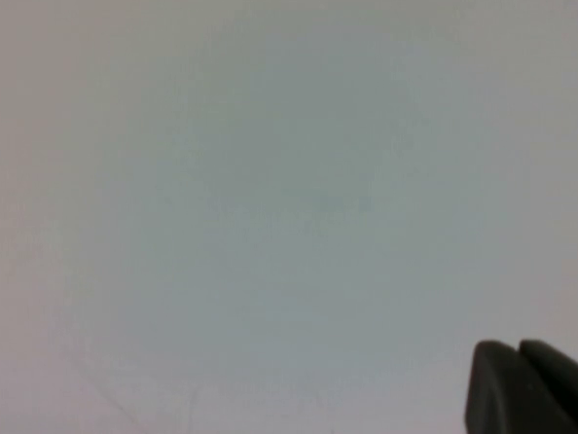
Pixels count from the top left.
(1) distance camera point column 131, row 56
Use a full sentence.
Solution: Along the camera's viewing axis, point column 131, row 56 is 48.4 centimetres out.
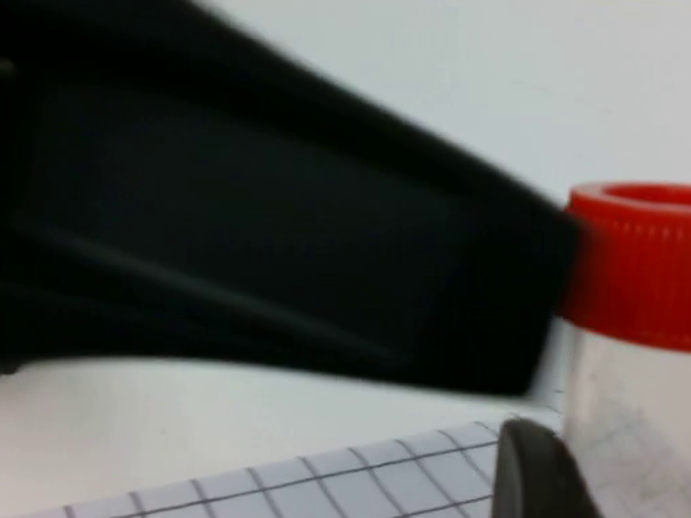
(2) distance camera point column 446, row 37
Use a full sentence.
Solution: Along the camera's viewing axis, point column 446, row 37 is 64.1 centimetres out.
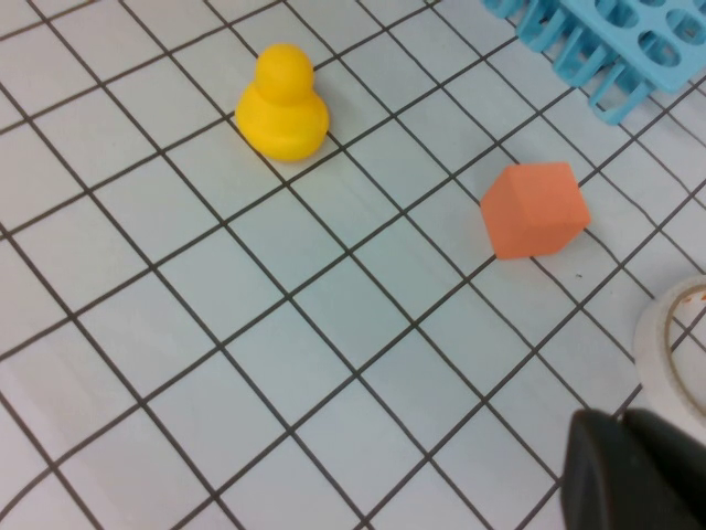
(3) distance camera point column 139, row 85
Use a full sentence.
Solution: Along the camera's viewing axis, point column 139, row 85 is 35.6 centimetres out.
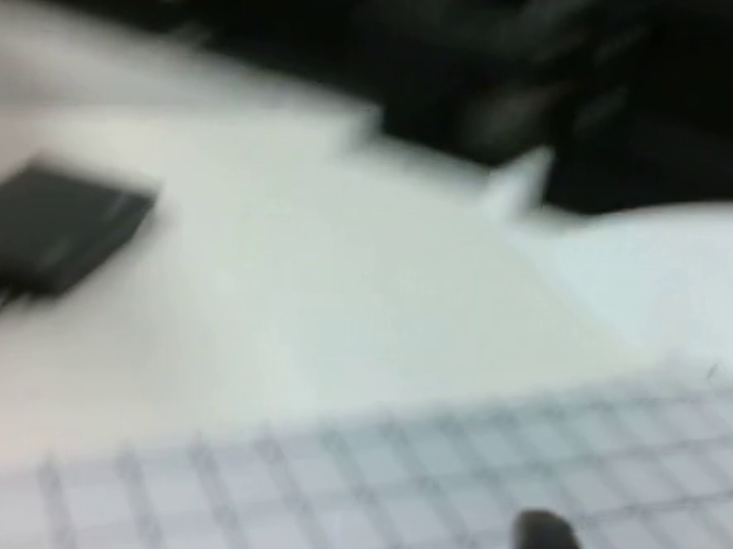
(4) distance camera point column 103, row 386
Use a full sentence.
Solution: Along the camera's viewing axis, point column 103, row 386 is 62.6 centimetres out.
